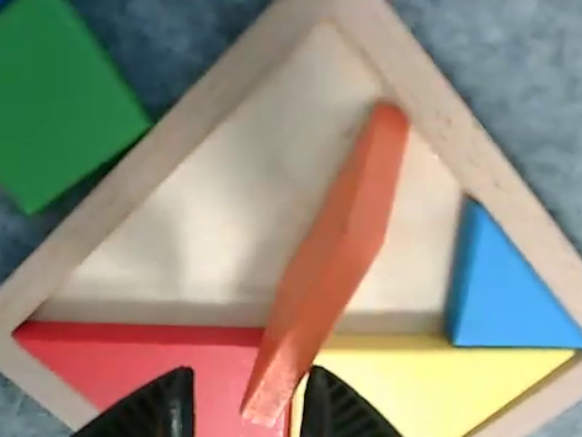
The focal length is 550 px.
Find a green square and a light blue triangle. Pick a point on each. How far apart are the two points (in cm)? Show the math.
Green square: pixel (32, 90), depth ≈ 11.6 cm
Light blue triangle: pixel (502, 305), depth ≈ 13.2 cm
Offset across the image ≈ 11.6 cm
Depth offset = 13.2 - 11.6 = 1.6 cm
Total distance = sqrt(offset across the image^2 + depth offset^2) = sqrt(11.6^2 + 1.6^2) = 11.7 cm
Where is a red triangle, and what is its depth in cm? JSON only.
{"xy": [106, 361], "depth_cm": 13.8}
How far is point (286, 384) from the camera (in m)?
0.12
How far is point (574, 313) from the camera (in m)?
0.13
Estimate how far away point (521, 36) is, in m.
0.12
